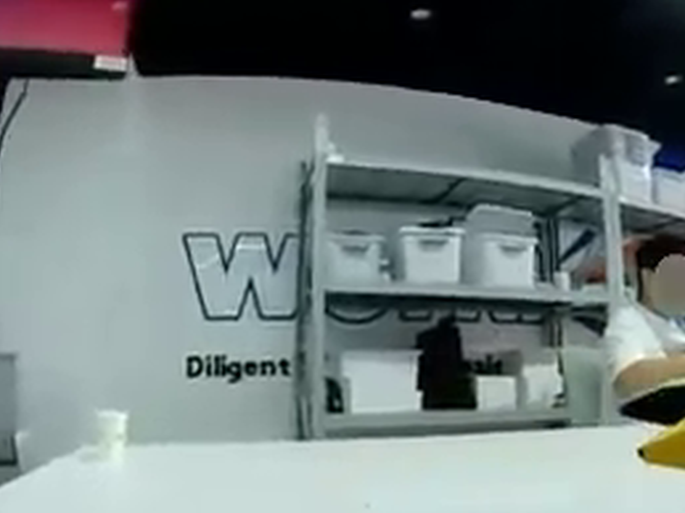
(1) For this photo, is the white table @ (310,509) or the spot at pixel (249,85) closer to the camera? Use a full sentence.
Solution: Between the white table @ (310,509) and the spot at pixel (249,85), the one more in the foreground is the white table @ (310,509).
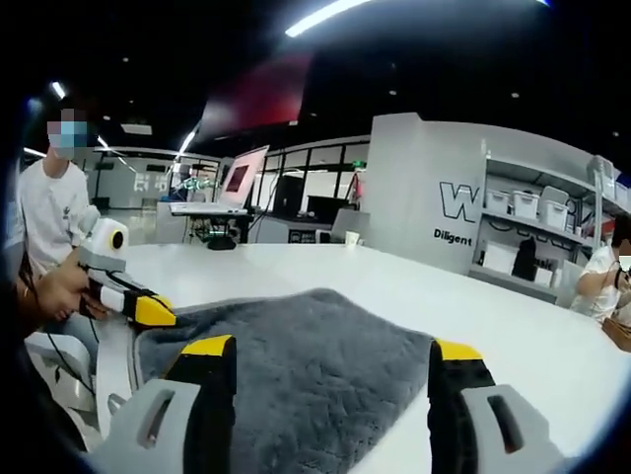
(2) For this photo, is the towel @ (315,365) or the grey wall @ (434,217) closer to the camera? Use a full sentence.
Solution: Between the towel @ (315,365) and the grey wall @ (434,217), the one more in the foreground is the towel.
